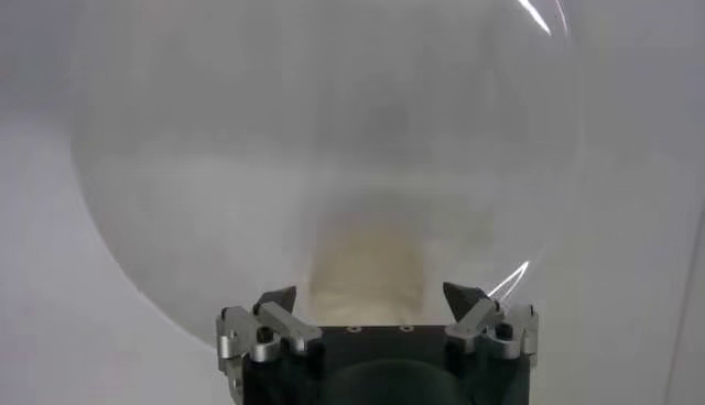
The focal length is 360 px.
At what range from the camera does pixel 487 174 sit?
0.259 metres

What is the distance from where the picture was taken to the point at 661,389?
0.331 metres

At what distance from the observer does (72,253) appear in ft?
0.738

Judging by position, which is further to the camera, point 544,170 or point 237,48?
point 544,170

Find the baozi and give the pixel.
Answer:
(369,270)

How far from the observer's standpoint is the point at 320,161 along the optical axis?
0.239 metres

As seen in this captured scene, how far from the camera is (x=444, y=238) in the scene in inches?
10.37

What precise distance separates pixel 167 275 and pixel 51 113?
0.116m

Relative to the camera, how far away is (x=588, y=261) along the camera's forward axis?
0.296m

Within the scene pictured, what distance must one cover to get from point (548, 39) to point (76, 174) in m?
0.309

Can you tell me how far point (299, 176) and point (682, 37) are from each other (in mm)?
306

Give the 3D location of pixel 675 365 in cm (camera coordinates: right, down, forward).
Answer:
(30.0, 14.7, 33.7)

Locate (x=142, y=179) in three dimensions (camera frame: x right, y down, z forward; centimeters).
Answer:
(-12.8, -1.8, 21.8)

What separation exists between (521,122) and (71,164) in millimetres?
293

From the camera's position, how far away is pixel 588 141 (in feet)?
0.897

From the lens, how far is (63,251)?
0.224 m

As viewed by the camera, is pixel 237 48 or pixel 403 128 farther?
pixel 403 128

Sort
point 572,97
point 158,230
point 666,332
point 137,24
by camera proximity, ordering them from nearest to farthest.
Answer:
point 137,24 < point 158,230 < point 572,97 < point 666,332
